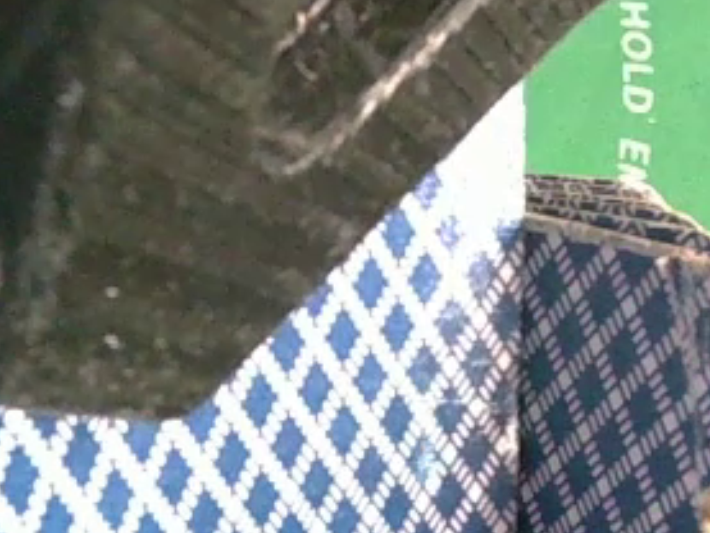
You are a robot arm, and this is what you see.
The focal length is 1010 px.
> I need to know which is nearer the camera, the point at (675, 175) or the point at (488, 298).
the point at (488, 298)
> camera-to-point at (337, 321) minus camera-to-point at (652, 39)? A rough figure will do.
-276 millimeters
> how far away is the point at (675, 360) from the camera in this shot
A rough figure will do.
59 millimeters
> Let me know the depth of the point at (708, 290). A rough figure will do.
57 millimeters
